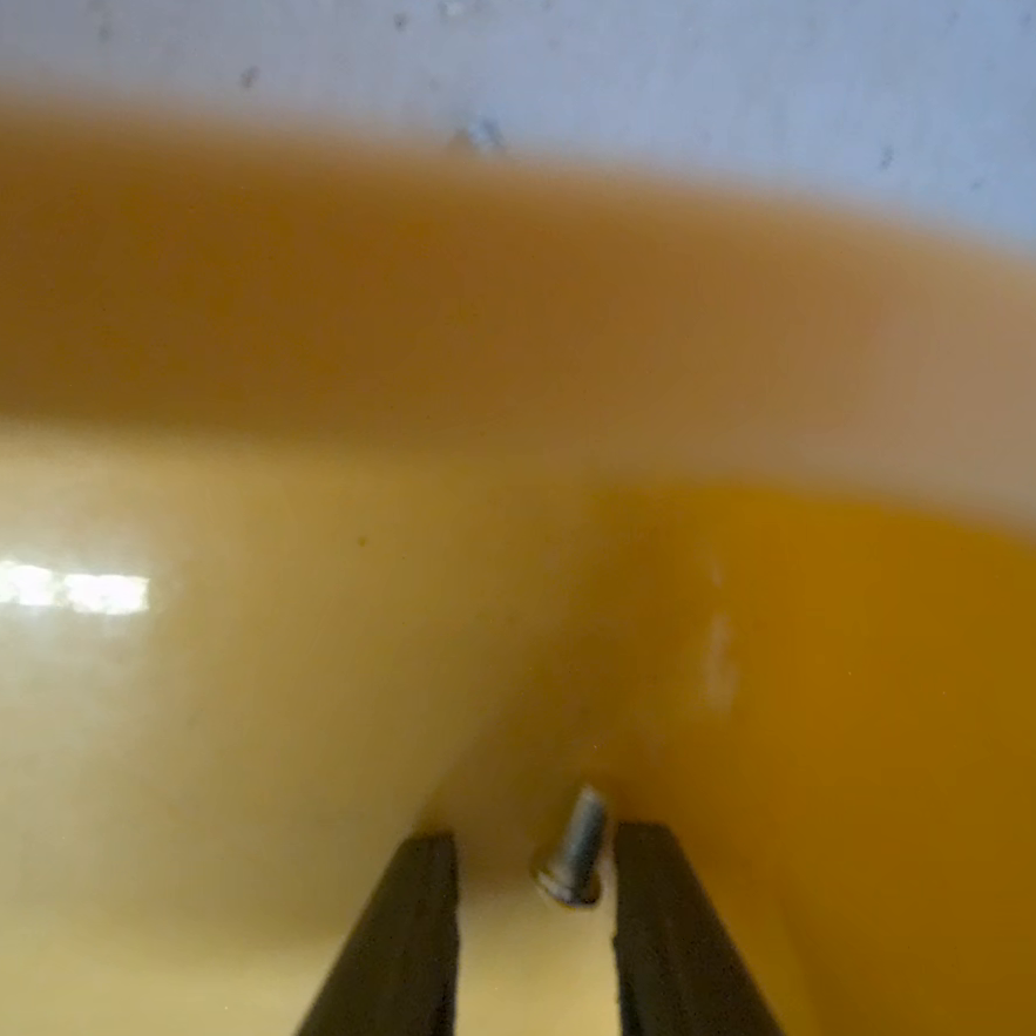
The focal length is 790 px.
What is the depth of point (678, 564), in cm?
8.7
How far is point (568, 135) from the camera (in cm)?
7.9
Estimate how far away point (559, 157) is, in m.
0.08
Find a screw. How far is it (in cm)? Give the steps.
Pixel: (570, 871)
Edge pixels: (557, 902), (609, 807)
Size in pixels = sqrt((609 - 557)^2 + (902 - 807)^2) = 108 px
Physical size: about 1.3 cm
Distance = focal length * physical size / size in pixels = 790 * 1.3 / 108 = 9.5 cm
